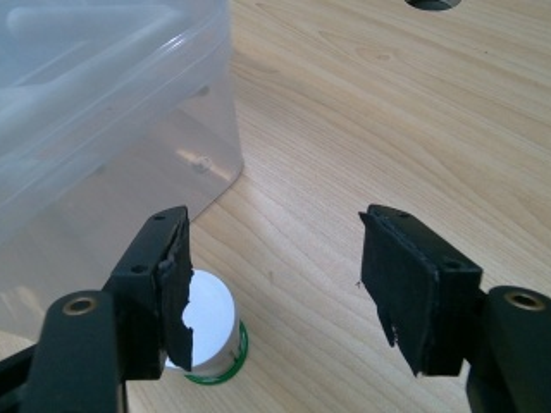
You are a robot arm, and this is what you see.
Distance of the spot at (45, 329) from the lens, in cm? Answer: 5.8 cm.
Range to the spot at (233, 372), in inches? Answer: 7.3 in.
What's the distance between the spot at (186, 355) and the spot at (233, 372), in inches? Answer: 4.2 in.
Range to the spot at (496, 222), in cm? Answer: 22.5 cm.
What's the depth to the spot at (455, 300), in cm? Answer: 7.2 cm.
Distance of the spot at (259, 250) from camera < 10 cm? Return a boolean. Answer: False
